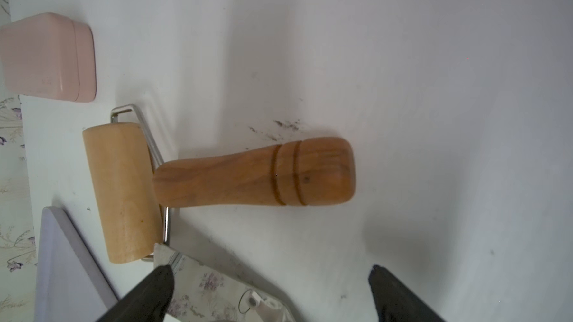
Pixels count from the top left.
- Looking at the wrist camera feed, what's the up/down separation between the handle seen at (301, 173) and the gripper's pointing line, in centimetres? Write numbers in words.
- up by four centimetres
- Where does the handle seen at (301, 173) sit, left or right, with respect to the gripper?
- right
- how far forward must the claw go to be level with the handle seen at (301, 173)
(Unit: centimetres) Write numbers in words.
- two centimetres
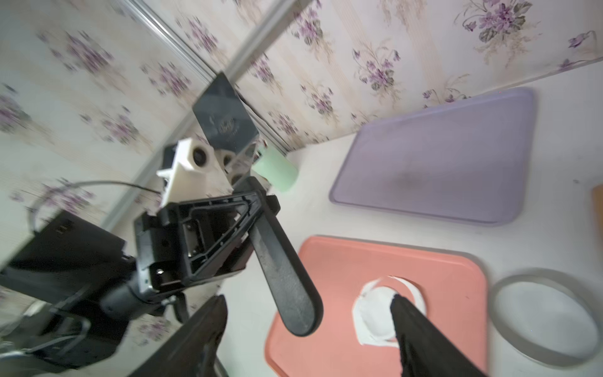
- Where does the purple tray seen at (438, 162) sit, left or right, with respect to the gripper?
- right
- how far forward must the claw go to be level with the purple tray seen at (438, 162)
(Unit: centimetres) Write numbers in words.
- thirty-four centimetres
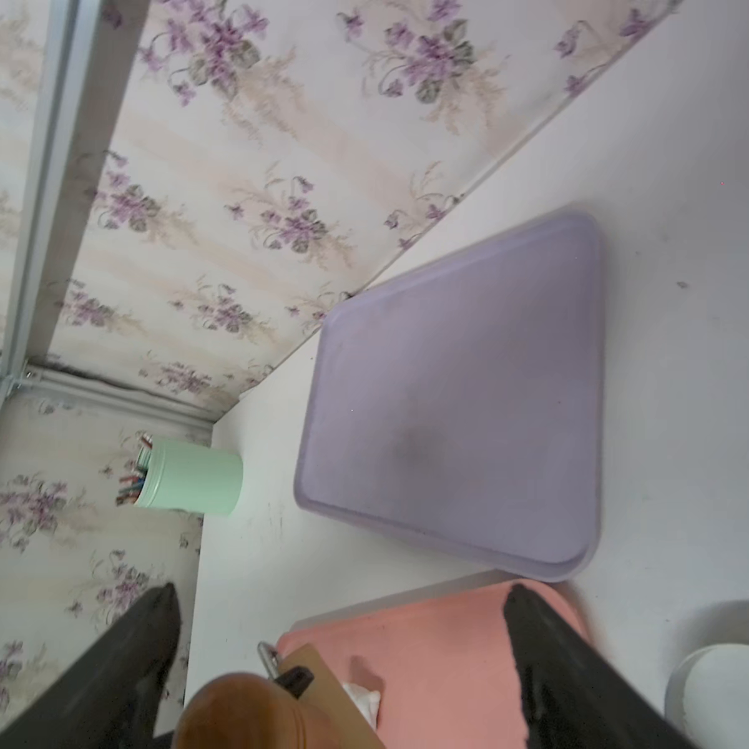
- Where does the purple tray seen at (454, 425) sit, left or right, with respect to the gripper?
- right
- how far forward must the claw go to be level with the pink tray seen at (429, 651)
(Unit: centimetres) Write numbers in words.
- fifteen centimetres
